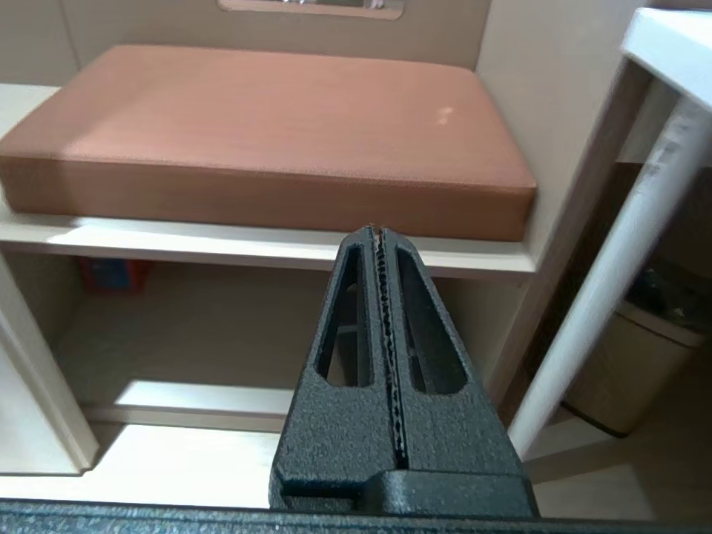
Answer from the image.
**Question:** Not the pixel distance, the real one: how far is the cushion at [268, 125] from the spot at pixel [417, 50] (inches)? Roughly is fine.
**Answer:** approx. 16in

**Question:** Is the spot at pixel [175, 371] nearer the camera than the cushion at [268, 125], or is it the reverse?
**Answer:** the cushion at [268, 125]

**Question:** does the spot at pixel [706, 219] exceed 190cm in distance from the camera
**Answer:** no

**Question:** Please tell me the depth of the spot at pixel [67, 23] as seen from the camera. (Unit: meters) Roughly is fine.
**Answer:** approx. 0.86m

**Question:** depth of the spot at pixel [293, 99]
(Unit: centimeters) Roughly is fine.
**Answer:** approx. 72cm

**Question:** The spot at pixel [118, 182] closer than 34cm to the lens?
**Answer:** no

